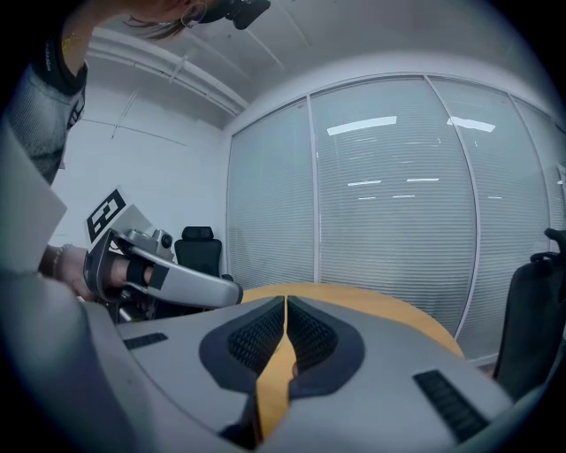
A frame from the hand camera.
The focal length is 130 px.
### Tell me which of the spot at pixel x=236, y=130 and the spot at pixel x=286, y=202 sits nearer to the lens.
The spot at pixel x=286, y=202 is the nearer one.

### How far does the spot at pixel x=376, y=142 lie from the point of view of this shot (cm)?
That's 70.8cm.

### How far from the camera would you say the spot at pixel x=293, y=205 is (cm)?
Looks like 104.4cm.

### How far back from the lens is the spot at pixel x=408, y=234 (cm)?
Estimated at 63.0cm.

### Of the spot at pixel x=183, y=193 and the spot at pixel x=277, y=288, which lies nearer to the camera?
The spot at pixel x=277, y=288 is closest.

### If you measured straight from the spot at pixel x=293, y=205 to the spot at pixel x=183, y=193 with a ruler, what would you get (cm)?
I get 129.6cm.

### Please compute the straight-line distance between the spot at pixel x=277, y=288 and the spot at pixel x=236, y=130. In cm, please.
roughly 187.1cm

